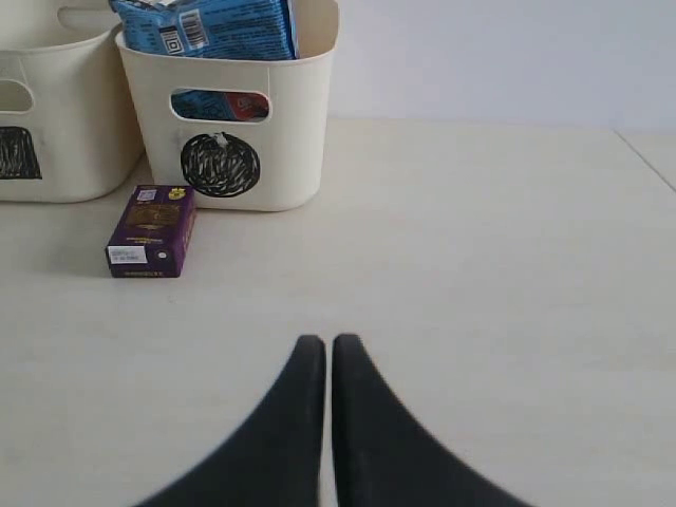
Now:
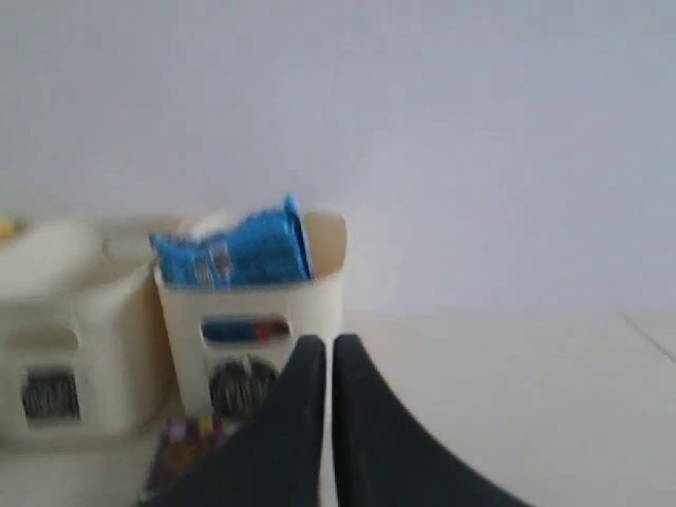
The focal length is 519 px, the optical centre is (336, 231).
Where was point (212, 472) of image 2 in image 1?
on the gripper
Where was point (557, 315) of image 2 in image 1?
[547, 133]
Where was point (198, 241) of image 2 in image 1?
[165, 3]
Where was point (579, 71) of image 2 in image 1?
out of view
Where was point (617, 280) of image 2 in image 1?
[618, 100]
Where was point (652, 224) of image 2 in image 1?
[670, 40]
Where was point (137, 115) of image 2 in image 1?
out of view
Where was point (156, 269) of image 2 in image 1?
[119, 34]
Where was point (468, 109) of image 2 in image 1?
out of view
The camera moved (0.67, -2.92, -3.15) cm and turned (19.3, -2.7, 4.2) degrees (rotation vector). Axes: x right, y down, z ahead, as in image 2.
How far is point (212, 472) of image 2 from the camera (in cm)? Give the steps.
Match in image 1: it moves with the camera, so can't triangulate
Estimated depth ~ 6.6 cm
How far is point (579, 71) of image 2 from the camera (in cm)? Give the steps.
Match in image 1: out of view, so can't triangulate
Estimated depth ~ 59.8 cm
